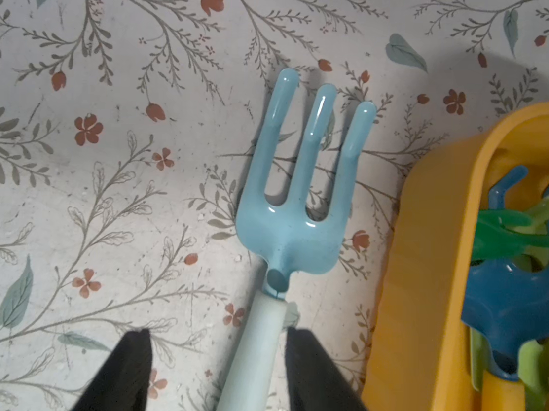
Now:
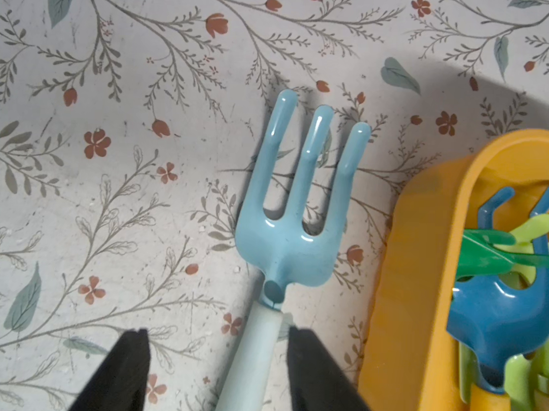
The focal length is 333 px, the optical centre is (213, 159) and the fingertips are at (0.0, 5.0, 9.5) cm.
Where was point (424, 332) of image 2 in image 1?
[437, 319]
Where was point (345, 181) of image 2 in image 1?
[350, 163]
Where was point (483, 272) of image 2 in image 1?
[495, 255]
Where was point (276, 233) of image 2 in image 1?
[278, 219]
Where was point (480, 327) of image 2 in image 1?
[492, 312]
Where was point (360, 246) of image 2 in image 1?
[366, 231]
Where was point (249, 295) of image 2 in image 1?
[251, 284]
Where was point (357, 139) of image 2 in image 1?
[362, 120]
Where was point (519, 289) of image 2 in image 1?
[532, 272]
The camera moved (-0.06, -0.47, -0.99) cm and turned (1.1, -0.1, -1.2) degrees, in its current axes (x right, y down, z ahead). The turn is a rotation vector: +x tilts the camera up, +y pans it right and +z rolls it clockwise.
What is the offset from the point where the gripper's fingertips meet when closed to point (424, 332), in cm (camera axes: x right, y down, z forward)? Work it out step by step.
In image 1: (437, 319)
Lens distortion: small
Corrected for the turn = (437, 319) rotated by (-1.1, 0.1, 1.2) degrees = (437, 332)
Disparity in x = 437 - 424 = 13 px
Pixels from centre = 437 - 213 = 224 px
Depth = (focal length * move right - pixels from centre * move ahead) / disparity = (333 * (-0.06) - 224 * (-0.99)) / 13 = (-19.98 - (-221.76)) / 13 = 201.78 / 13 = 15.5 cm
Right of the camera ≈ 9.9 cm
Down from the camera ≈ 7.6 cm
From the fingertips = (right, down, depth) - fingertips = (9.9, 7.6, 15.5) - (0.0, 5.0, 9.5) = (9.9, 2.6, 6.0) cm
Between the fingers? no
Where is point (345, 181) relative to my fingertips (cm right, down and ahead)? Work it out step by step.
In image 1: (350, 163)
Lens distortion: small
Corrected for the turn = (350, 163) rotated by (-1.1, 0.1, 1.2) degrees = (351, 172)
Disparity in y = 172 - 181 = -9 px, too small to triangulate
Depth ≈ 21.2 cm
Right of the camera = (x - centre x) * depth / focal length = (345 - 213) * 21.2 / 333 = 8.4 cm
Down from the camera = (y - centre y) * depth / focal length = (181 - 159) * 21.2 / 333 = 1.4 cm
From the fingertips = (right, down, depth) - fingertips = (8.4, 1.4, 21.2) - (0.0, 5.0, 9.5) = (8.4, -3.6, 11.7) cm
Between the fingers? no
